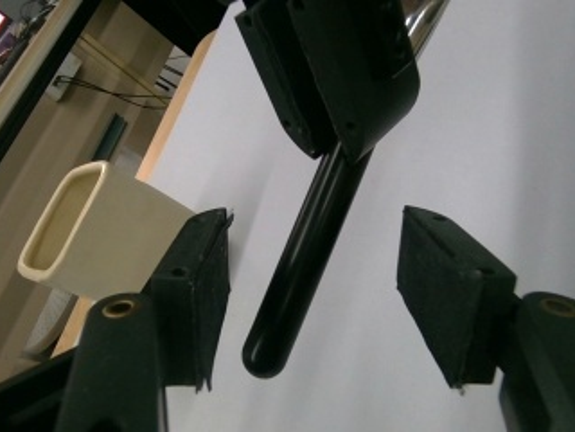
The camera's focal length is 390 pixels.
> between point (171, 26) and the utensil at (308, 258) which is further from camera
point (171, 26)
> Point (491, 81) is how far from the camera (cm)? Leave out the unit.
22.1
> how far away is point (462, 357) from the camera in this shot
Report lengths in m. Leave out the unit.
0.074
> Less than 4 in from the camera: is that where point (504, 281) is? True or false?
True
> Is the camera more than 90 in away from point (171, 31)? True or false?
False
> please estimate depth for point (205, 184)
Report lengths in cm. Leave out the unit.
36.8
